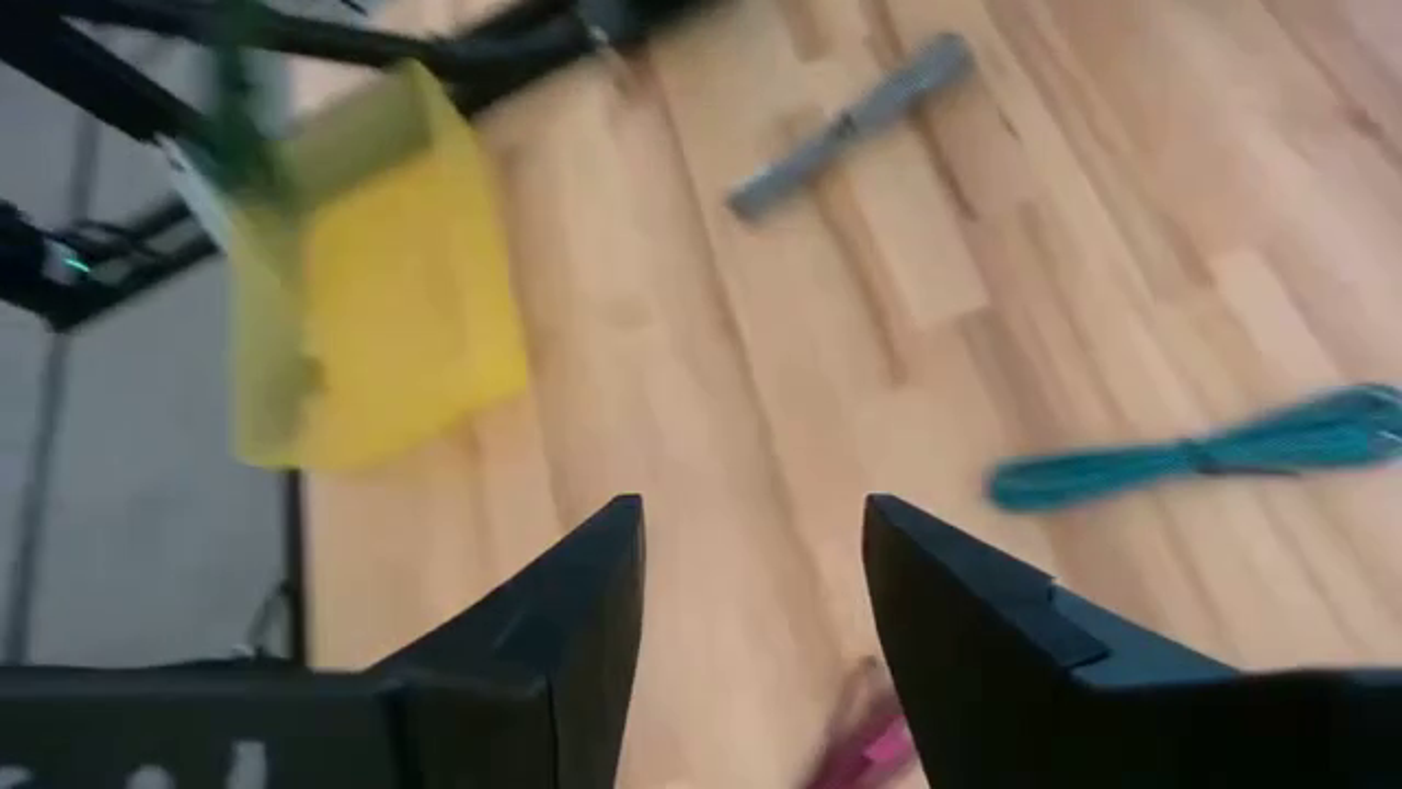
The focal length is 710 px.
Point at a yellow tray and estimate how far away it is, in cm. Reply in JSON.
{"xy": [377, 325], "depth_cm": 52.9}
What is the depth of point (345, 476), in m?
0.499
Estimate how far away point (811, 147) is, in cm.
43.0
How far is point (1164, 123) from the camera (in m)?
0.377
